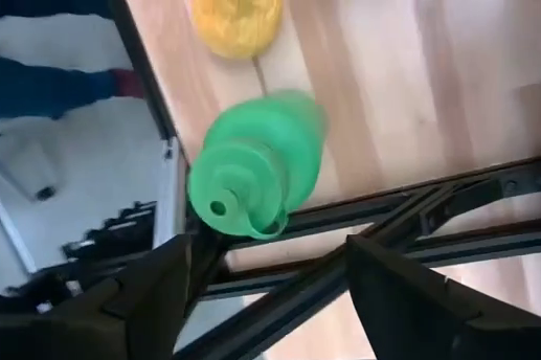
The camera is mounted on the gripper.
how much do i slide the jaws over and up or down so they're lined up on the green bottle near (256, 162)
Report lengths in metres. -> Adjust 0.002 metres to the left and 0.014 metres up.
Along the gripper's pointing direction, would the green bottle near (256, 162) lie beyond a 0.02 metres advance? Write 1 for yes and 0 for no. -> 1
